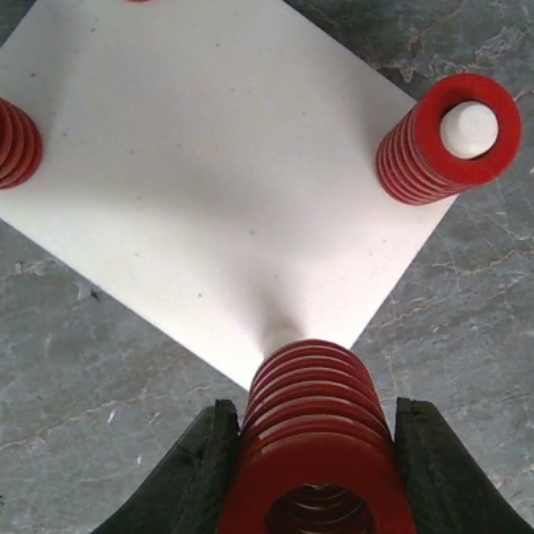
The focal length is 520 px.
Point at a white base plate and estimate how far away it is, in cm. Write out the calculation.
Location: (203, 185)
Endpoints: (20, 24), (393, 284)
Span in the image = √((393 - 20)² + (284 - 24)²) = 455 px
Actual span ≈ 15.8 cm
Distance from the camera = focal length · actual span / span in the image = 520 · 15.8 / 455 = 18.1 cm
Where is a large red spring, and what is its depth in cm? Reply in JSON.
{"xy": [314, 510], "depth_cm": 9.2}
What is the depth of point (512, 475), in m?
0.20
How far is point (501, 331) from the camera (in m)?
0.20
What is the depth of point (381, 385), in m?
0.20
